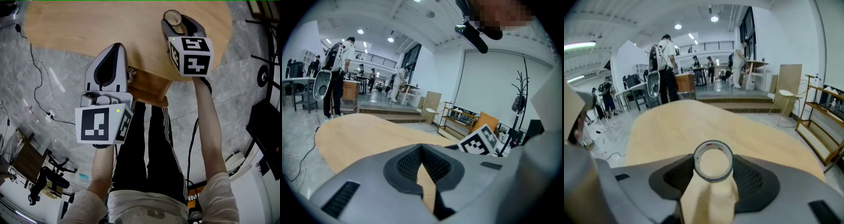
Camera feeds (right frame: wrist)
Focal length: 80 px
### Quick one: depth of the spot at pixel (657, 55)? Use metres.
1.071

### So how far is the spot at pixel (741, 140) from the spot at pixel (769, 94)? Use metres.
2.176

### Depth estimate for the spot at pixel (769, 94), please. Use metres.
1.625

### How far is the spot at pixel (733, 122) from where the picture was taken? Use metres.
0.325

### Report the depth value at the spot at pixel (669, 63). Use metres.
1.258

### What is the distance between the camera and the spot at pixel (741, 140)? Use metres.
0.226

